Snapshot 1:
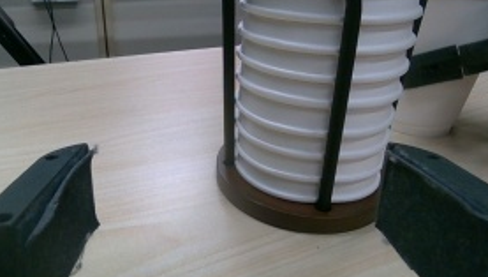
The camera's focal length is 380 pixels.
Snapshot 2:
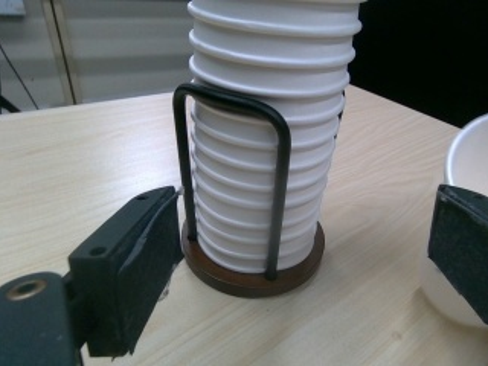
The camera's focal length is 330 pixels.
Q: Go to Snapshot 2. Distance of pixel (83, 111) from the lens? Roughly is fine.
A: 437 millimetres
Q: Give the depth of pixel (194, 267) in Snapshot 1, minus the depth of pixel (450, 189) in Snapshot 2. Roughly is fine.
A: 88 millimetres
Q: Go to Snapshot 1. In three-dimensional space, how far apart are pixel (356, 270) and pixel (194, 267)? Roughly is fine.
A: 75 millimetres
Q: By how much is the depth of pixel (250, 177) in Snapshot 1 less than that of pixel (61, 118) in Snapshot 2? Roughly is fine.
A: 201 millimetres
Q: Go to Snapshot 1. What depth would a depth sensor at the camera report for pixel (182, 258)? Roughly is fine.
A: 180 millimetres
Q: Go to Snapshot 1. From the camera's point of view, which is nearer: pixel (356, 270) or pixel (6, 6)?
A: Pixel (356, 270)
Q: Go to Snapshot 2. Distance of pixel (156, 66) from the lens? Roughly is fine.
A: 1602 millimetres
